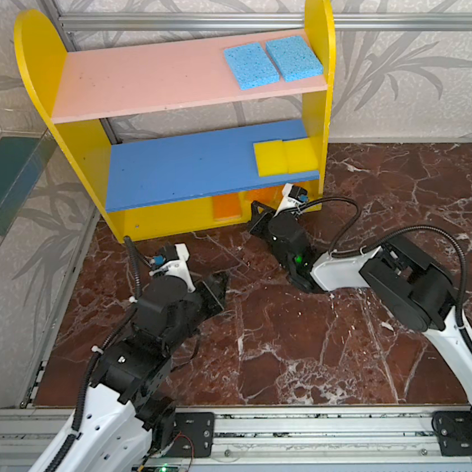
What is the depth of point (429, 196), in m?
1.117
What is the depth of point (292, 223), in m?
0.801
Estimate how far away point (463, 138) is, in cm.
128.7
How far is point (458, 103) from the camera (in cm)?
119.2
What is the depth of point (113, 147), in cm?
103.2
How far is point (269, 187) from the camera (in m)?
0.967
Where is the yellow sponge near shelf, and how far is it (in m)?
(302, 156), 0.974 m
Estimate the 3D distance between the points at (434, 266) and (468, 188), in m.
0.589
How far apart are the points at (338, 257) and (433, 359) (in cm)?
33.5
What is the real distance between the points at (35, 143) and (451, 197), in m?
0.969
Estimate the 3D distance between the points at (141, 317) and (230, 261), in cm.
41.1
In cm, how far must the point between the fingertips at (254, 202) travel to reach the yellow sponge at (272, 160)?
11.3
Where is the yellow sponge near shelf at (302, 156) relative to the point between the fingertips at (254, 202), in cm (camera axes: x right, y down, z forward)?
11.4, -10.8, -1.9
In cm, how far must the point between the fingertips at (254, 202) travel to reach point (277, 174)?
9.1
